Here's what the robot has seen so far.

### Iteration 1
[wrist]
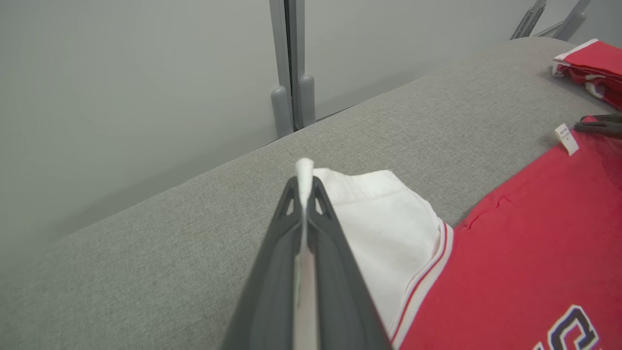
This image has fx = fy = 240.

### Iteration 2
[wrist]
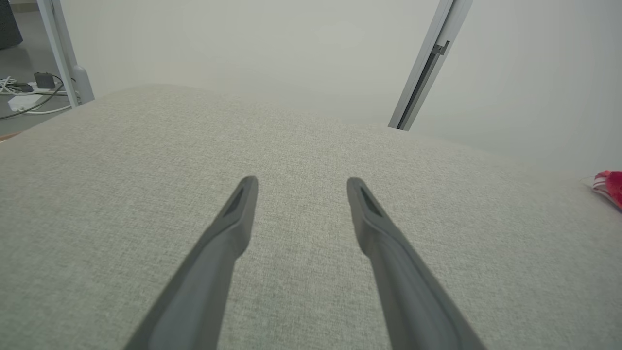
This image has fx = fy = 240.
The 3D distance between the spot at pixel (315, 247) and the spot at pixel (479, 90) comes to 0.730 m.
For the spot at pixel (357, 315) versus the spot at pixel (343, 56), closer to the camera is the spot at pixel (357, 315).
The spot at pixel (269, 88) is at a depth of 0.714 m.
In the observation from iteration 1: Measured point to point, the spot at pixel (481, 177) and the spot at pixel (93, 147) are 0.594 m apart.
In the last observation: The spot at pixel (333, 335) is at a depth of 0.142 m.
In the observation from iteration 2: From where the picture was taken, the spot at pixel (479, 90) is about 0.667 m away.
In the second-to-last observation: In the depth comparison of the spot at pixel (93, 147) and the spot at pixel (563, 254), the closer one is the spot at pixel (563, 254).
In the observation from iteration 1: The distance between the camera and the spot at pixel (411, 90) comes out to 0.350 m.
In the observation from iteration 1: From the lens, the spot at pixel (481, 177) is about 0.238 m away.
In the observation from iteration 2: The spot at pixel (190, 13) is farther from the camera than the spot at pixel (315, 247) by 0.428 m.
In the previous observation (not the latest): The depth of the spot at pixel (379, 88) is 0.745 m.
